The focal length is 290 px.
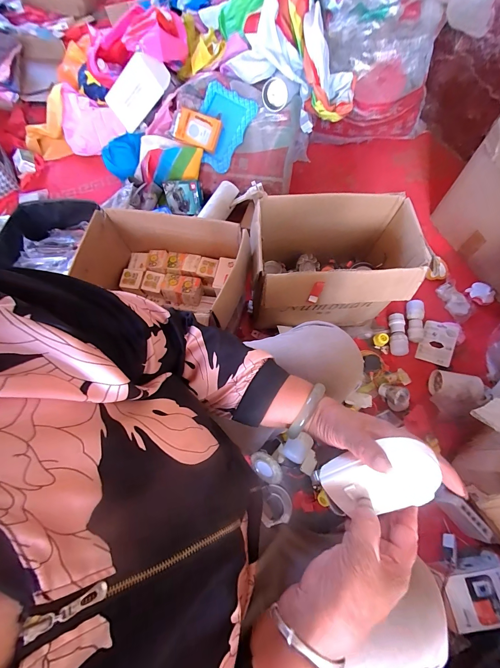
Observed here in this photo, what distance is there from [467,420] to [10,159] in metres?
1.908

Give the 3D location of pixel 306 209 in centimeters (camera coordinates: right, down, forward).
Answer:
(13.7, -30.1, 70.6)

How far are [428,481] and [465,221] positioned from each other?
99.9 cm

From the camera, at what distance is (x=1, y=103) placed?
1.403 meters

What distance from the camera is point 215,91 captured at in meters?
0.903

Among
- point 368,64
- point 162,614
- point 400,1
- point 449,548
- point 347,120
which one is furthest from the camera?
point 347,120

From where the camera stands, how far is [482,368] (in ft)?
2.860

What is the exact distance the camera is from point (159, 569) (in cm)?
19.3

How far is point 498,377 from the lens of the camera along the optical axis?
32.30 inches

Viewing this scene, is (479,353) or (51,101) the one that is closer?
(479,353)

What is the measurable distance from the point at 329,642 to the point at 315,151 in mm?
1393

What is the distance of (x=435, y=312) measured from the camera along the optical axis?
3.078ft

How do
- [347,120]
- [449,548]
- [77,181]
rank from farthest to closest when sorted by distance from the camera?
[77,181], [347,120], [449,548]

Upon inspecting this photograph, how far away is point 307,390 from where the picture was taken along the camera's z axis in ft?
1.141

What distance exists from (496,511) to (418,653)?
0.355 metres

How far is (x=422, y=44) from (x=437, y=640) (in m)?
1.331

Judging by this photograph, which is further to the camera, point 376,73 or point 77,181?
point 77,181

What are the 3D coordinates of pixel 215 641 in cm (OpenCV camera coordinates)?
(-2.5, 22.2, 21.1)

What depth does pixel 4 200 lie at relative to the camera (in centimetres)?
122.1

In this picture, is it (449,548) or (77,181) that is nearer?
(449,548)

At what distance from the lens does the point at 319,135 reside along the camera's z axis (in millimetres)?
1157

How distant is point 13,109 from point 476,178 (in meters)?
1.967

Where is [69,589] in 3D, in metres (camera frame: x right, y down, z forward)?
(-0.094, 0.133, 0.152)
